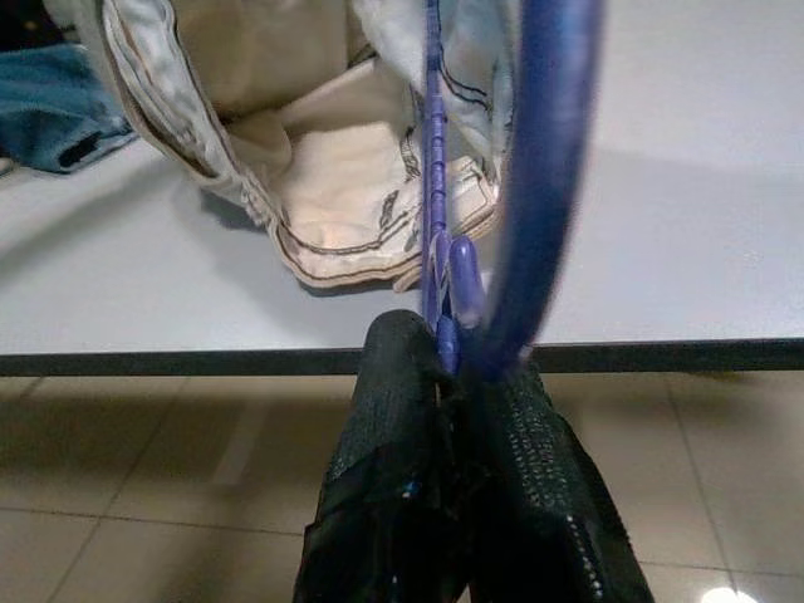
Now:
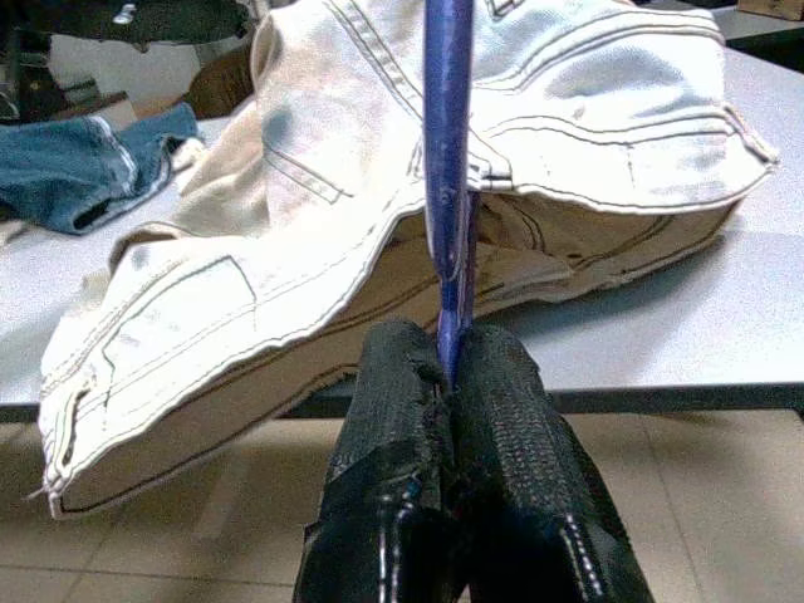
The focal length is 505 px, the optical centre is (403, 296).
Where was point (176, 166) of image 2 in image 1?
hidden
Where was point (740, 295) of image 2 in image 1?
out of view
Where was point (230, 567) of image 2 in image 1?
[246, 514]
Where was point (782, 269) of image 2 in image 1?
out of view
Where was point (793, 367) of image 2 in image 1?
out of view
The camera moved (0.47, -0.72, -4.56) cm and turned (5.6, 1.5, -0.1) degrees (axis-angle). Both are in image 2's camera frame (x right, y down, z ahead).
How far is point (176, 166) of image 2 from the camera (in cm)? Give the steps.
Match in image 1: hidden, so can't triangulate
Estimated depth ≈ 66.0 cm
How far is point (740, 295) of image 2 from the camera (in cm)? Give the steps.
Match in image 1: out of view, so can't triangulate
Estimated depth ≈ 26.2 cm
